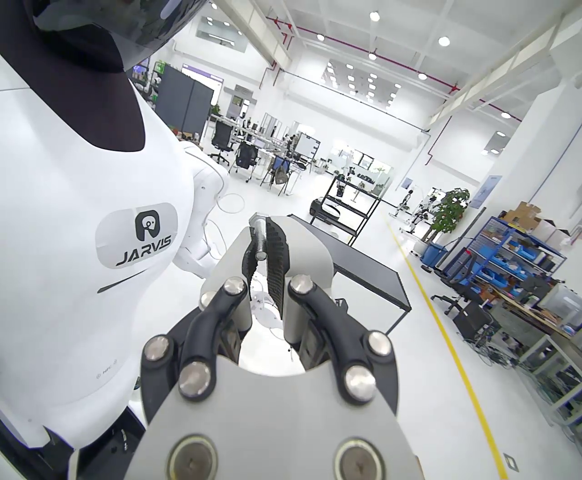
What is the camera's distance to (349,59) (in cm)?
625.5

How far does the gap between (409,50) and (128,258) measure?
7589 millimetres

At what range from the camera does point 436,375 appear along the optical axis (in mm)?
1949

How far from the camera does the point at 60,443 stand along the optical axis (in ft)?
1.085

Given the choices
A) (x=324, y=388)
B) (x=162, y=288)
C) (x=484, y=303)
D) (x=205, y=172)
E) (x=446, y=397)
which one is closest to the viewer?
(x=324, y=388)

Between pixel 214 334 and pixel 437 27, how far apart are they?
6.547 metres

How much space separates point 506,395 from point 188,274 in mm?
3541

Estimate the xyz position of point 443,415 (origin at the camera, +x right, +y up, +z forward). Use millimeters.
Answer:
(1290, -1468, 1580)

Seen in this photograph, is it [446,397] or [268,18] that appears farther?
[268,18]

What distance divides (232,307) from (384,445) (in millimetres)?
59

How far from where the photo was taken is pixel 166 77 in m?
4.517

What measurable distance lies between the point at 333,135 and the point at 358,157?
106.4 cm

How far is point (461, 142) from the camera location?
6123mm

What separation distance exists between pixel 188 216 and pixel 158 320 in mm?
1364

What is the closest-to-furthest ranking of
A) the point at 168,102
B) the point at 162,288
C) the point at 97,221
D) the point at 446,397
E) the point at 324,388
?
the point at 324,388
the point at 97,221
the point at 162,288
the point at 446,397
the point at 168,102

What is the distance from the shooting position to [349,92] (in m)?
6.566

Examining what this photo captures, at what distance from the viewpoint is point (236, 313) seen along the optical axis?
0.279 ft

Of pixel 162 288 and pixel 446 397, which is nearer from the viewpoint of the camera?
pixel 162 288

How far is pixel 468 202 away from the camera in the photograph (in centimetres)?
478.8

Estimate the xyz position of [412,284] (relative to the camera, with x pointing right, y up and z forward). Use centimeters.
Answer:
(222.9, -92.4, 362.0)

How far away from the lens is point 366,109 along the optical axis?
655.0 centimetres

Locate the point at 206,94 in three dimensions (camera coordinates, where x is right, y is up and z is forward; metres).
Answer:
(-1.683, 3.073, 4.919)

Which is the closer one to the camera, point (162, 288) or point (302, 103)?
point (162, 288)
